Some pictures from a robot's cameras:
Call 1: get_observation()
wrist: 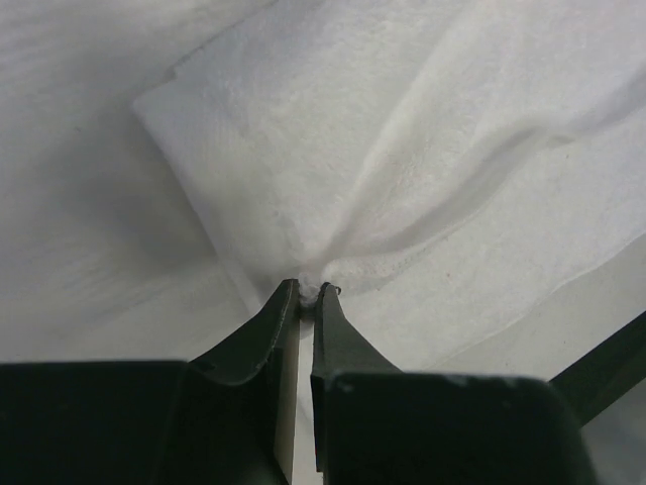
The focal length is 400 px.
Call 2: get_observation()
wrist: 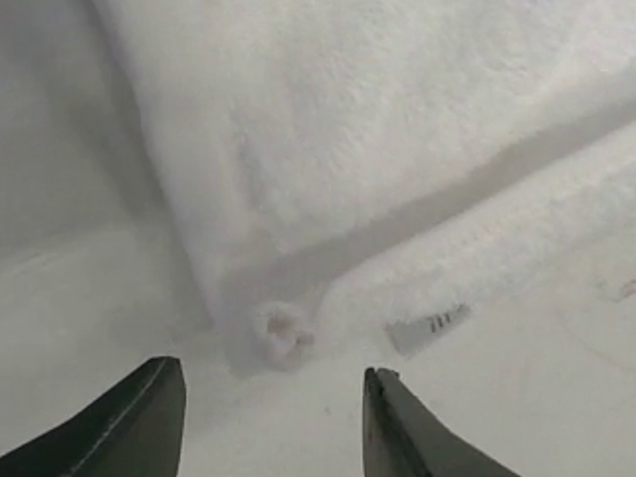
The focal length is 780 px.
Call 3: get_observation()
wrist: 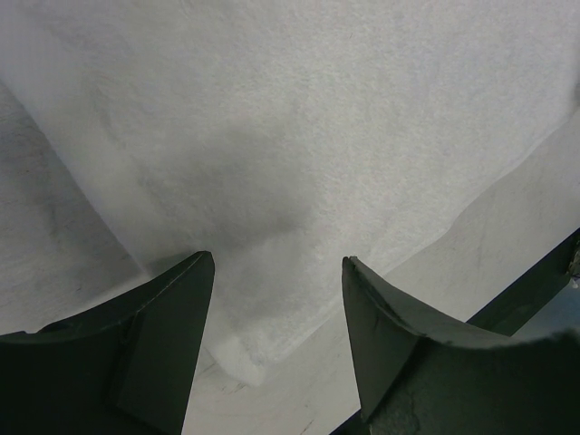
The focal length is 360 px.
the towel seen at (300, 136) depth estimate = 15.9 centimeters.
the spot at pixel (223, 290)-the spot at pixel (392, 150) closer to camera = The spot at pixel (223, 290).
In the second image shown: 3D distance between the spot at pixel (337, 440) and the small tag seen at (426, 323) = 4.7 centimeters.
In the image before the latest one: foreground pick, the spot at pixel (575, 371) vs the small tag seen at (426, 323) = The small tag seen at (426, 323).
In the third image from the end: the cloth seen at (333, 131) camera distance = 16.5 centimeters.
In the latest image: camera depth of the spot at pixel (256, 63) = 13.6 centimeters.
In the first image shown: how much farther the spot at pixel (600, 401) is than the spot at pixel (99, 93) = 32.1 centimeters.
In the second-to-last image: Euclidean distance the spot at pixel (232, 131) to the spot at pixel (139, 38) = 3.0 centimeters.
